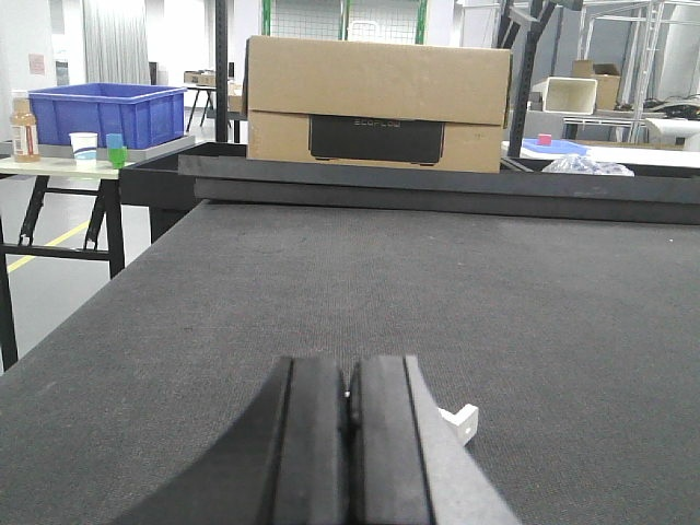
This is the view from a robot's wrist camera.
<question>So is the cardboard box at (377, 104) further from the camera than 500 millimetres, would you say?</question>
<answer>yes</answer>
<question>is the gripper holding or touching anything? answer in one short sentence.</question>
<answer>it doesn't look like it's holding anything, though a small white object sits just beside its fingers.</answer>
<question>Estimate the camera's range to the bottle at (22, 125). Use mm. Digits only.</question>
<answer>1364</answer>
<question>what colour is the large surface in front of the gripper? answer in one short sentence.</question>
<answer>it's dark grey.</answer>
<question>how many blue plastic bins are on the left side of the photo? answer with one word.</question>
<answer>one</answer>
